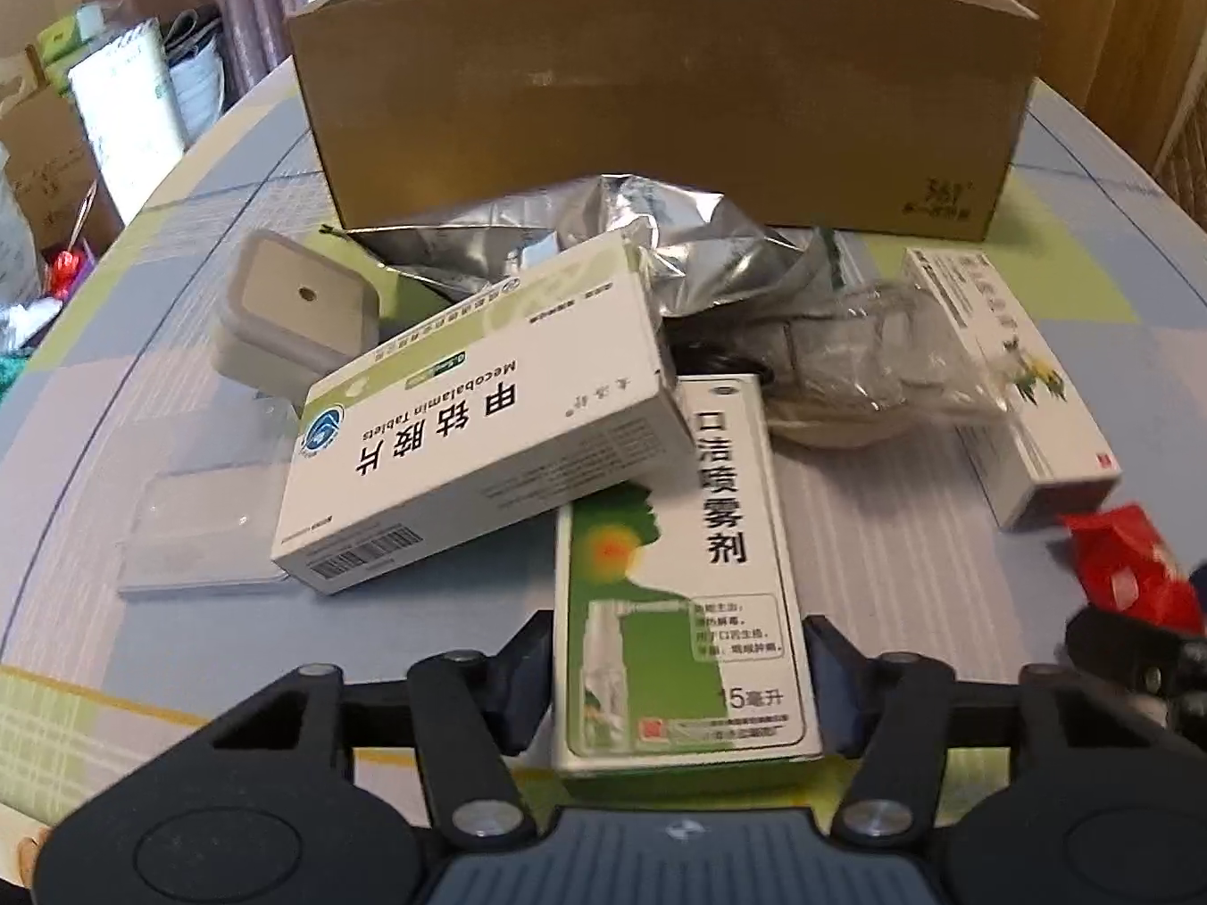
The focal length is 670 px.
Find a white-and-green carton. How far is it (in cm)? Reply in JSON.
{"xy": [678, 649], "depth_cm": 13.8}
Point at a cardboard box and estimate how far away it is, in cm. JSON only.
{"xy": [822, 77], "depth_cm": 23.9}
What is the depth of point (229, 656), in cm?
17.9
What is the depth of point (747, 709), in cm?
13.0
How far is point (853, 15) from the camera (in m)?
0.215
